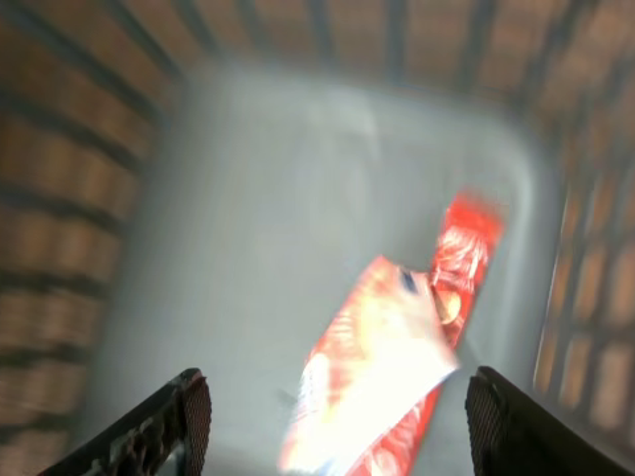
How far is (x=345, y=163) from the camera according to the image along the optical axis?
0.232 meters

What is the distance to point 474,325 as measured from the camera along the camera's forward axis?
0.691ft

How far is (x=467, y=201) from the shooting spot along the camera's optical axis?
0.711ft

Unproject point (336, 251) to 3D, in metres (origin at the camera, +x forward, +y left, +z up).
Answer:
(0.228, -0.010, -0.007)

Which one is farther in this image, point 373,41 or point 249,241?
point 249,241

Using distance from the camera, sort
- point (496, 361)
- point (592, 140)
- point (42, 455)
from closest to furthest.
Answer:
point (592, 140) → point (496, 361) → point (42, 455)

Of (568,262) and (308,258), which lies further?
(308,258)

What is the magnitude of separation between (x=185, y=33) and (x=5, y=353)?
18.5cm

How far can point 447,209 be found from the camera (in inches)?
8.59

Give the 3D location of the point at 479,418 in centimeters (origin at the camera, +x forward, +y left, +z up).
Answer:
(8.6, -3.3, -3.7)

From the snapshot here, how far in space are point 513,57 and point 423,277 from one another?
10.8 cm

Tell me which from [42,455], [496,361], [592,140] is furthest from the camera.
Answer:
[42,455]

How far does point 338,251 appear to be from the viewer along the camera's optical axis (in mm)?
228

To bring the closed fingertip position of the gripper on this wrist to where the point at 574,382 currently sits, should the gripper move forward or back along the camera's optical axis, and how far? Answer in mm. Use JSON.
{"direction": "forward", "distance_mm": 65}

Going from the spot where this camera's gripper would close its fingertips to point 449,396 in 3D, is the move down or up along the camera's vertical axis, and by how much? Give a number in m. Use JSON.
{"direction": "down", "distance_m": 0.045}

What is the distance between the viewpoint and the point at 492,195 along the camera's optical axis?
214mm

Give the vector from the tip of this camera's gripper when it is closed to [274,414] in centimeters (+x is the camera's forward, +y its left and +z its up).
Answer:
(13.1, 2.7, -5.9)

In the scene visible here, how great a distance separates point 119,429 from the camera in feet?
0.223

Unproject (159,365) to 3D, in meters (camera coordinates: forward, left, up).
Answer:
(0.241, 0.087, -0.071)

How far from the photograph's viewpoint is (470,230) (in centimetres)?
21.4

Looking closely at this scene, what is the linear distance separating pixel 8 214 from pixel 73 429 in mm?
126

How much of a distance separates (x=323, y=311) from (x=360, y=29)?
143 millimetres

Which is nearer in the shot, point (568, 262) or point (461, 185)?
point (568, 262)

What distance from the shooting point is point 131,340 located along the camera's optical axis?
245 millimetres

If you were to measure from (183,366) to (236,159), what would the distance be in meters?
0.119

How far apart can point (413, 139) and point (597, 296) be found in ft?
0.381

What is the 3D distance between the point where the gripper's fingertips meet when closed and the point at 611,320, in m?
0.112
